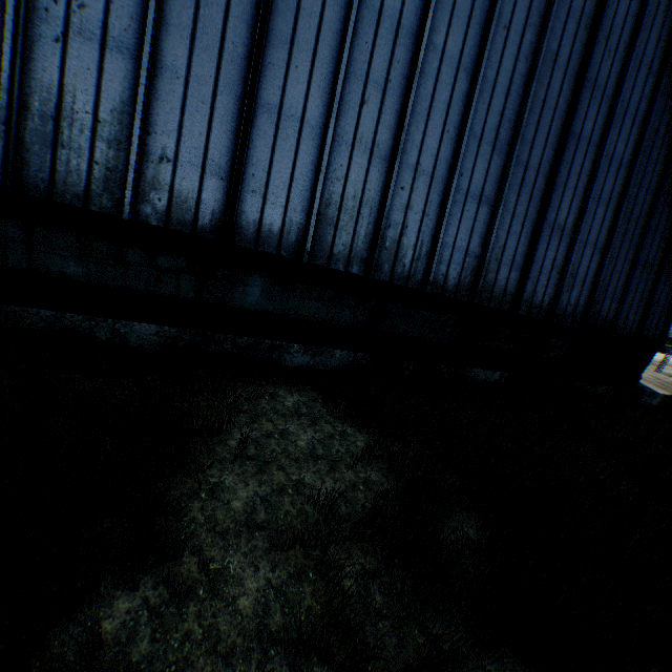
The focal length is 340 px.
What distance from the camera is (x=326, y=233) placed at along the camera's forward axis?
21.1ft

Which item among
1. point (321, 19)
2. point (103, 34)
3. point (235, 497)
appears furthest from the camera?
point (321, 19)

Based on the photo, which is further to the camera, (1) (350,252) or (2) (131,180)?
(1) (350,252)

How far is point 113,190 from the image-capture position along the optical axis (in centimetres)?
507

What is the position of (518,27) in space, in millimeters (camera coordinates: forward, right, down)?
(7078, 3838, -6492)

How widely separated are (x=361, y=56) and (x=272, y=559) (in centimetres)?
777

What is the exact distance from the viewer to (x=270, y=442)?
481 centimetres

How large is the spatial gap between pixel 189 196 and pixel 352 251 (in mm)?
3032

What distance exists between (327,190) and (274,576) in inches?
232

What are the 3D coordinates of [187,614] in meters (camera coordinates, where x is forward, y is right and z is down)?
(2.69, -1.19, 2.23)

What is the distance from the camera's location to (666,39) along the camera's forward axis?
28.8 feet

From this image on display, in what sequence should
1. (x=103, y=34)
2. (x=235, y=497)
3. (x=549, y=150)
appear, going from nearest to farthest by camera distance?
1. (x=235, y=497)
2. (x=103, y=34)
3. (x=549, y=150)

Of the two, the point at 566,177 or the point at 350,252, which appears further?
the point at 566,177

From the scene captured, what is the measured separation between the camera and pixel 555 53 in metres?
7.57

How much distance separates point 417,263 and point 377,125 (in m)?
2.77

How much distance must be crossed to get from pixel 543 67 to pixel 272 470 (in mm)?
10002

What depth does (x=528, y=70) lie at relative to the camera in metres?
7.39

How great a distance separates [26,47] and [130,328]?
12.7 ft

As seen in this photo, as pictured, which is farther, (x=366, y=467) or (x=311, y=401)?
(x=311, y=401)

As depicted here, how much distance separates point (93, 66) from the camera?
4699mm

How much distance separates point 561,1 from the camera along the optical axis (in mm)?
7348

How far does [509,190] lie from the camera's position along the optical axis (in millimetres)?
7867

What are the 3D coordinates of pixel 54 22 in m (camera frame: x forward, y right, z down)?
(4.46, -3.74, -4.16)
